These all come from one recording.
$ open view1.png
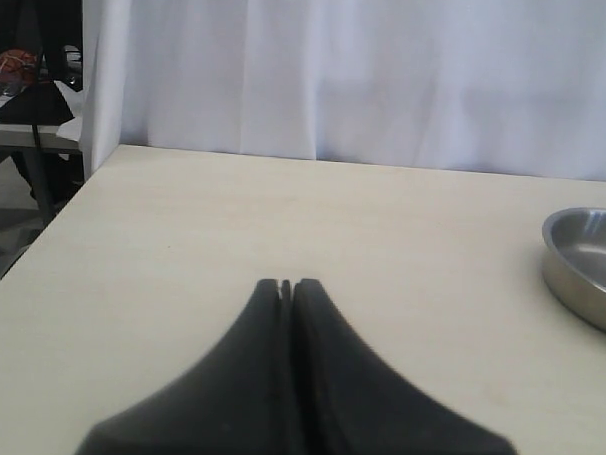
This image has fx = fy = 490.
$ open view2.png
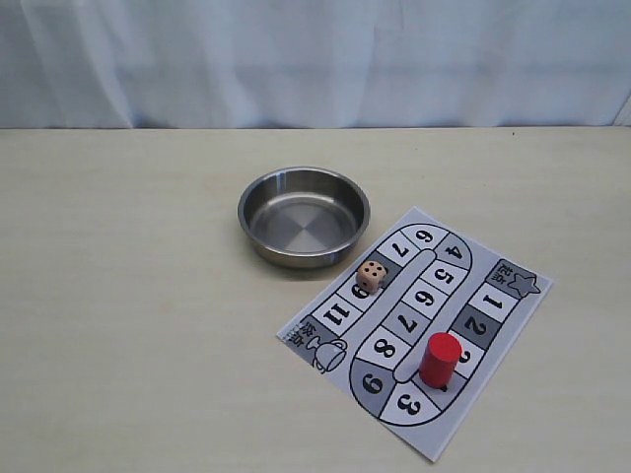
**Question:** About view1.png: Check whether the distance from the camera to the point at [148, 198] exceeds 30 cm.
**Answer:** yes

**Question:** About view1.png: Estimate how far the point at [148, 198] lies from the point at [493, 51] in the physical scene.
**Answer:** 45.8 cm

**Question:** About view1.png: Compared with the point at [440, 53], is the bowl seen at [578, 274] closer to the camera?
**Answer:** yes

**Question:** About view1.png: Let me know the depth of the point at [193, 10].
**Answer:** 60.5 cm

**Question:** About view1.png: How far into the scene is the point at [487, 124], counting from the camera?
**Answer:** 66.1 cm

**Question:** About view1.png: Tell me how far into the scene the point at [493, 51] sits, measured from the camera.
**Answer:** 61.1 cm

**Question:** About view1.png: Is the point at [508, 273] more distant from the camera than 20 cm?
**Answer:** yes

